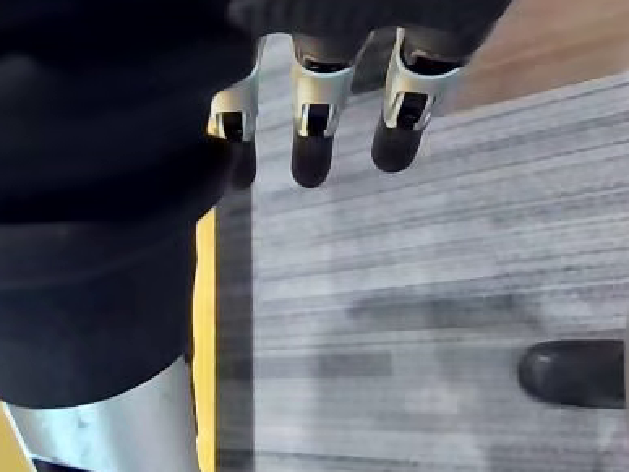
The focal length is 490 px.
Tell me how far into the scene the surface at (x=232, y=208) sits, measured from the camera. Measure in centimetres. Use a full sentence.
The estimated depth of the surface at (x=232, y=208) from the camera is 77.3 cm.
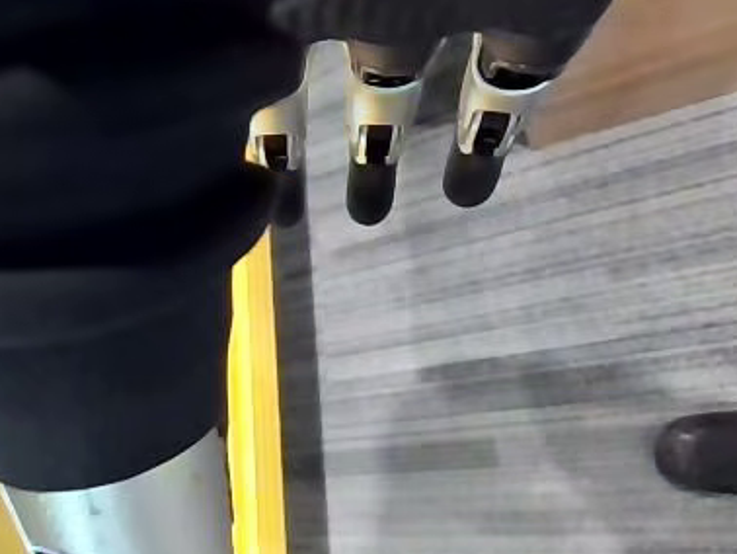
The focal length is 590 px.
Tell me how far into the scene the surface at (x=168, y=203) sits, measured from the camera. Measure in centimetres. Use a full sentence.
The estimated depth of the surface at (x=168, y=203) from the camera is 5.7 cm.
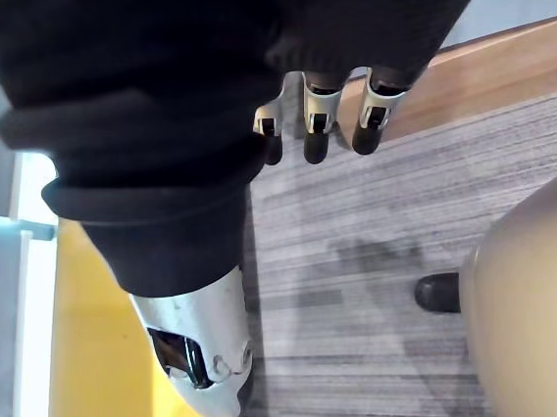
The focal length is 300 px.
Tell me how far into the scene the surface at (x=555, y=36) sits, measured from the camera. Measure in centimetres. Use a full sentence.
The estimated depth of the surface at (x=555, y=36) from the camera is 41.3 cm.
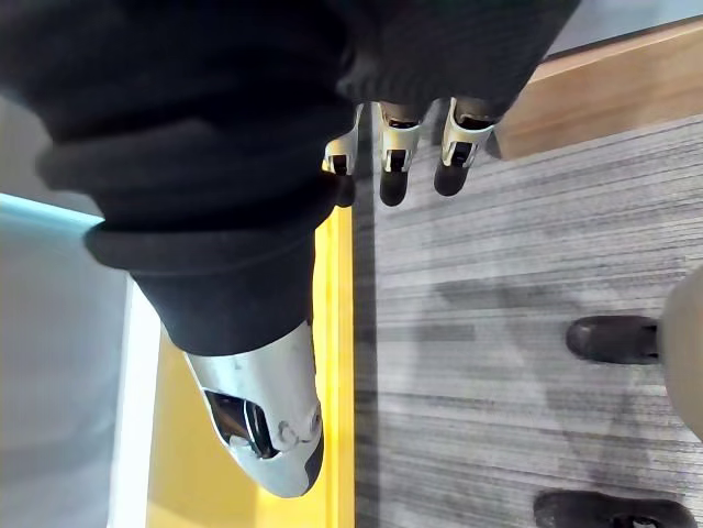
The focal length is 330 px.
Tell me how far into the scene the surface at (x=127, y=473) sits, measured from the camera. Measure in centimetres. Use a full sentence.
The estimated depth of the surface at (x=127, y=473) from the camera is 74.3 cm.
